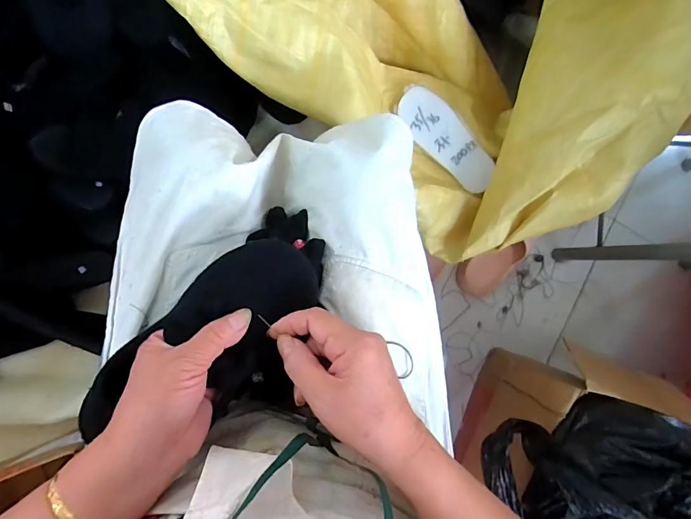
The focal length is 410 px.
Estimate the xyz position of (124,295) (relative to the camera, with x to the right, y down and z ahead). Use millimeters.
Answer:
(-203, 33, 376)

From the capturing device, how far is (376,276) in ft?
1.239

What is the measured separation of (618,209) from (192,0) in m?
0.942

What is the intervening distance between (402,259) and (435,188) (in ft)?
0.877

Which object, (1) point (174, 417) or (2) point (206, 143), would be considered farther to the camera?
(2) point (206, 143)

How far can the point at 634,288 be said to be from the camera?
0.897 metres

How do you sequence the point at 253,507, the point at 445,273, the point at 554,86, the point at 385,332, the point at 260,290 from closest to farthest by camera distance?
the point at 253,507 → the point at 260,290 → the point at 385,332 → the point at 554,86 → the point at 445,273

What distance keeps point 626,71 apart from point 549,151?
0.120m

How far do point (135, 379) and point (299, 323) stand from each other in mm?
120

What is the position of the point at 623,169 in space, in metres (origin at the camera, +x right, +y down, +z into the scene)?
(0.369, -0.120, 0.544)

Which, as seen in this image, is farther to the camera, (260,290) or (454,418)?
(454,418)

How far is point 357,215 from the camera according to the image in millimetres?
382

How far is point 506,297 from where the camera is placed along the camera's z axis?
0.875m

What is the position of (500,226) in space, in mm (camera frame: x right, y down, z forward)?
(236, -50, 624)

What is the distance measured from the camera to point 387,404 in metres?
0.285

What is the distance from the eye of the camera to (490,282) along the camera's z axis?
856 mm

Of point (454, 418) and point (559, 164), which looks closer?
point (559, 164)

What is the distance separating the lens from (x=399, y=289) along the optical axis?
38.9 centimetres

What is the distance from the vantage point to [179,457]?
11.19 inches

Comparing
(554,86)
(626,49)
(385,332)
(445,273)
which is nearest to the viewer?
(385,332)

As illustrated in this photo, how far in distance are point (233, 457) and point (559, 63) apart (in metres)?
0.607

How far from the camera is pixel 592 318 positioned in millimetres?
895

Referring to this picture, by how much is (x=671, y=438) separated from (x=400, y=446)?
1.717 feet
